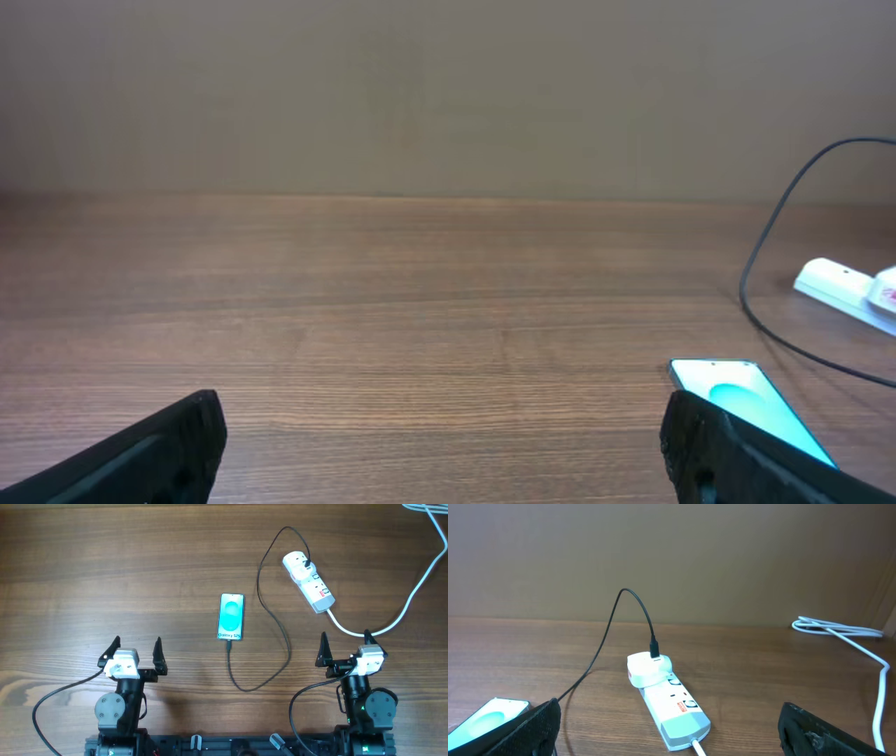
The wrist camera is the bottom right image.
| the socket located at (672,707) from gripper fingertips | 9 inches |
